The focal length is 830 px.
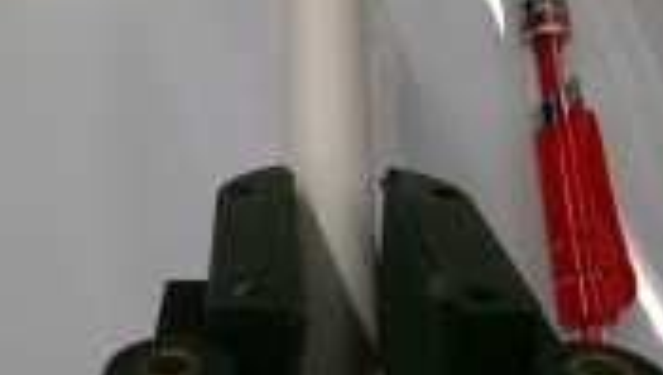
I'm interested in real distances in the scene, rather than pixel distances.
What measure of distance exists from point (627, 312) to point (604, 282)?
0.013 metres

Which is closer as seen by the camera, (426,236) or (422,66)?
(426,236)

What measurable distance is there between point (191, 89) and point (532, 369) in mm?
142

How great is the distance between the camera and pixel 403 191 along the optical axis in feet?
0.287

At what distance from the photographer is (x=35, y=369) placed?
0.549 feet

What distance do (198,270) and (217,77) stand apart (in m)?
0.049

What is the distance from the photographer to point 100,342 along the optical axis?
17.0 cm

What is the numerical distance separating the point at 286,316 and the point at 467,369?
1.5 centimetres

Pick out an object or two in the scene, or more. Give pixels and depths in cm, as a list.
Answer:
- red pen [555, 39]: 18.9 cm
- white pen [323, 5]: 9.8 cm

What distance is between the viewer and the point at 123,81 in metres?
0.197

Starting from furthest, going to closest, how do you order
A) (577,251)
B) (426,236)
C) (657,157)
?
(657,157), (577,251), (426,236)

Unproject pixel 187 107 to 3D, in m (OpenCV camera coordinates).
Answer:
(-0.035, -0.019, 0.194)

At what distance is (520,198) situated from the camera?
18.5cm

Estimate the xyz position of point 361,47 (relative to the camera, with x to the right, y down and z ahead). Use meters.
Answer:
(0.003, -0.017, 0.098)

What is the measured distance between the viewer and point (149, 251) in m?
0.179

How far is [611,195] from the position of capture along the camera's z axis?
17.5 centimetres

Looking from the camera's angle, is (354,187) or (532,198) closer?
(354,187)

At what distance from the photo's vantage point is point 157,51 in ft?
0.657
